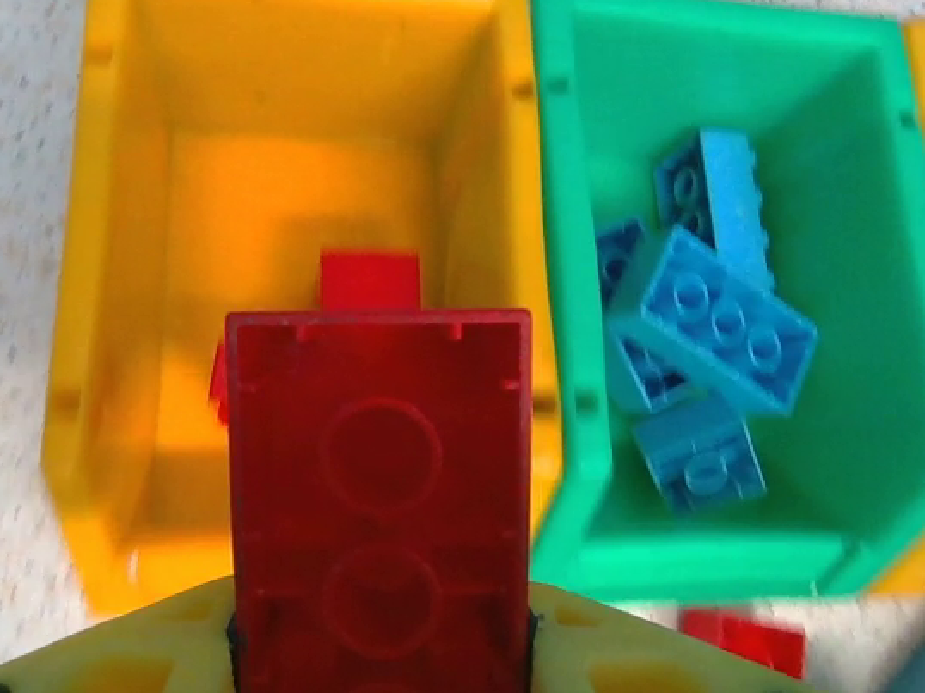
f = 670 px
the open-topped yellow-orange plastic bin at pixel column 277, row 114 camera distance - 232 mm
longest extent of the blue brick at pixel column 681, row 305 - 66 mm
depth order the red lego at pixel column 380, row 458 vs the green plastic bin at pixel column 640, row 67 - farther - the green plastic bin
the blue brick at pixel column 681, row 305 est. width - 35 mm
